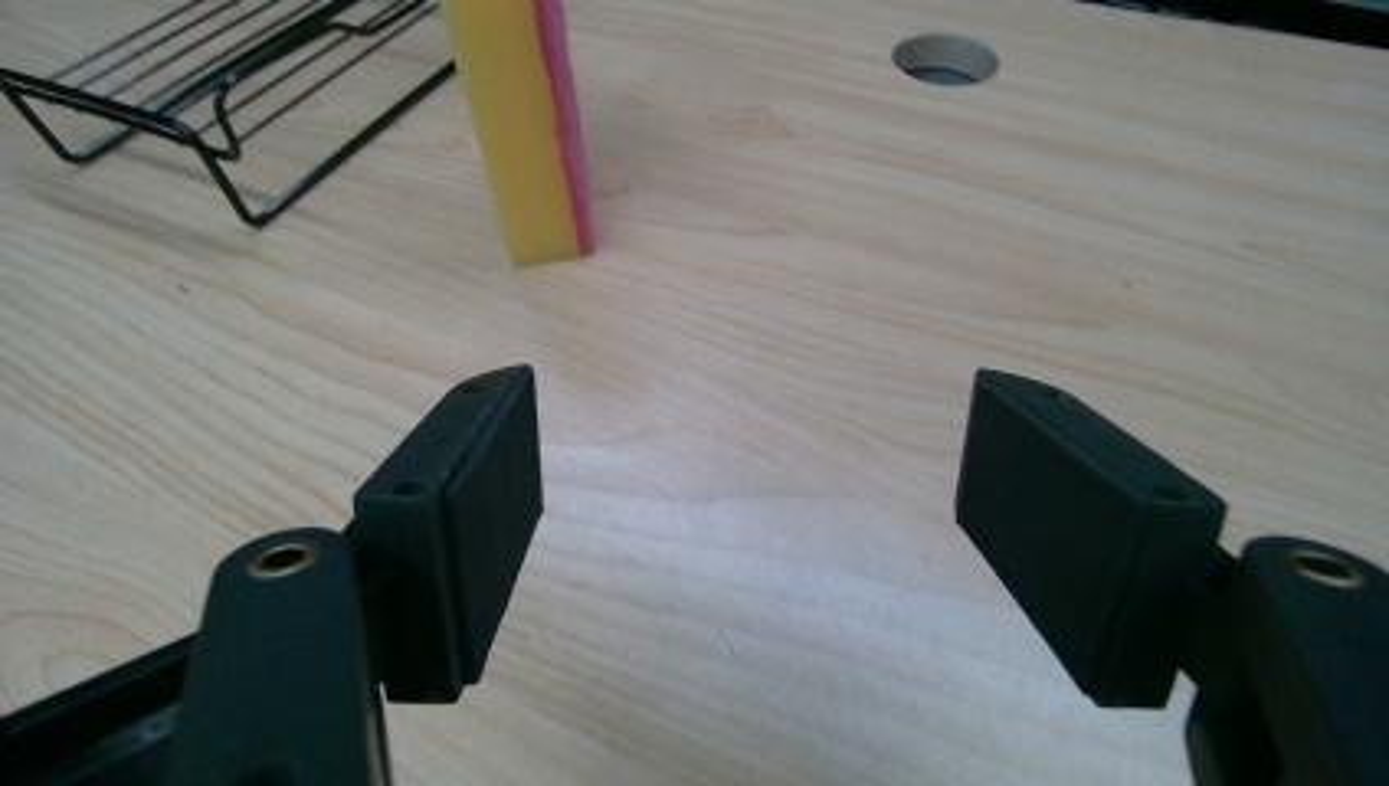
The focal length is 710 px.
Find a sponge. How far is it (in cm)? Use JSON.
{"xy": [522, 162], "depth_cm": 22.4}
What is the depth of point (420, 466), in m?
0.074
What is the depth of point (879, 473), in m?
0.203
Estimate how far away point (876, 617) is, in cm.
17.9
